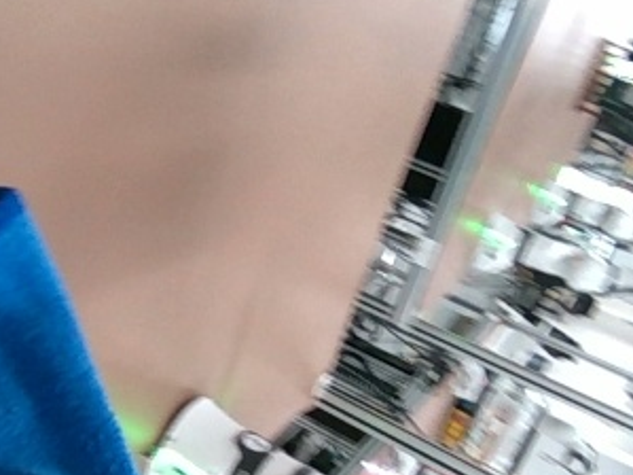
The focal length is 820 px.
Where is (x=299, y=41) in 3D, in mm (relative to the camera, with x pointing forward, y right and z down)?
(1038, -24, -236)

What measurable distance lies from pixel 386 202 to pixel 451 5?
379mm

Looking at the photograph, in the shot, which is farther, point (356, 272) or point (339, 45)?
point (356, 272)

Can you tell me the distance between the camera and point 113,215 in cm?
80.8

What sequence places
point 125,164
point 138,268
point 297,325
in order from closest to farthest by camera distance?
1. point 125,164
2. point 138,268
3. point 297,325

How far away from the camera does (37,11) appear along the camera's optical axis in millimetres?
609

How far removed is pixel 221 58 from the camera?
0.881 metres

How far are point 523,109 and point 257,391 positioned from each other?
1.455m

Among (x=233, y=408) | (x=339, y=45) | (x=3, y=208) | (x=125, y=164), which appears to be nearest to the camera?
(x=3, y=208)

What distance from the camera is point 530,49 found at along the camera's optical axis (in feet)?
7.560

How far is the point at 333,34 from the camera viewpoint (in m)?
1.124

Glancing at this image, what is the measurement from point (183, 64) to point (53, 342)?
683 mm

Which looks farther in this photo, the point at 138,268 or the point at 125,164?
the point at 138,268

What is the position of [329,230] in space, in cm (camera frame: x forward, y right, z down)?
(143.4, 1.8, -1.0)

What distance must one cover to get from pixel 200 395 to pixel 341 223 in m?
0.433

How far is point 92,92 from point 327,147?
59.5cm

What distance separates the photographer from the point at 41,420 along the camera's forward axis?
0.160 m

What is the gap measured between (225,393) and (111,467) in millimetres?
1163

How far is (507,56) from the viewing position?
86.82 inches

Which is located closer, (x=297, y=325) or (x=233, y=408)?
(x=233, y=408)

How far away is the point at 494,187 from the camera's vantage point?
104.72 inches

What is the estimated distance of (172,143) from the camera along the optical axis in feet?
2.816

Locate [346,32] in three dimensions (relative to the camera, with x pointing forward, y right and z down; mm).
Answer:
(1158, 35, -272)
